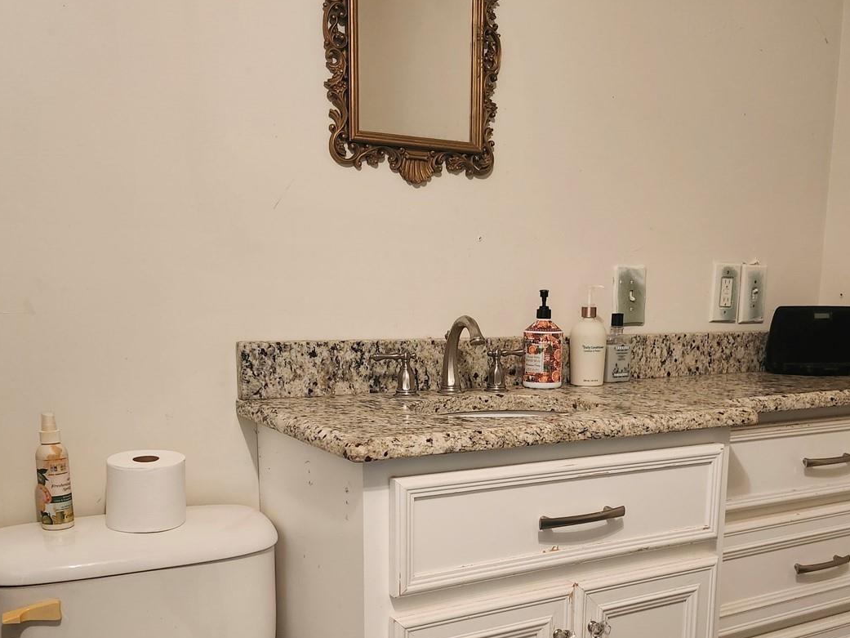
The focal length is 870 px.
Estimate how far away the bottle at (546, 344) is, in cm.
178.2
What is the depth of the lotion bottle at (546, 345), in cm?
178.2
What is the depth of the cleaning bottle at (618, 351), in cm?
191.9
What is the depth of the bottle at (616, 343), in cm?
191.9
